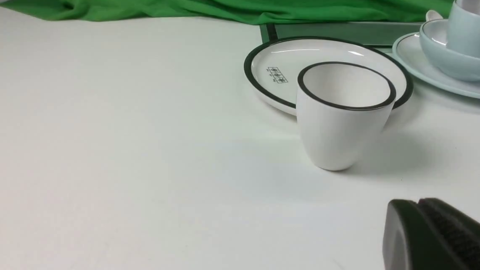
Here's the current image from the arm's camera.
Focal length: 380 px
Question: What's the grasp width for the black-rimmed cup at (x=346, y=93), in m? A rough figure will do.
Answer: roughly 0.07 m

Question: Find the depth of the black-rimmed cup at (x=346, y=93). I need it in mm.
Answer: It's 333 mm away.

